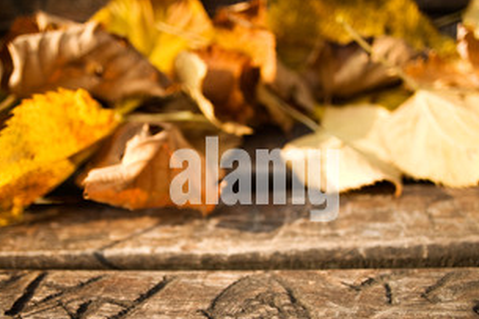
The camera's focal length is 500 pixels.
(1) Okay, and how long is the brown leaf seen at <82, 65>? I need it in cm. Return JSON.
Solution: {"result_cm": 7.1}
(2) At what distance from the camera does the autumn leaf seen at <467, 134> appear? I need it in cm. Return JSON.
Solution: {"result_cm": 22.5}
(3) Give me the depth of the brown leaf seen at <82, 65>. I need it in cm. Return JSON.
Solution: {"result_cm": 22.8}
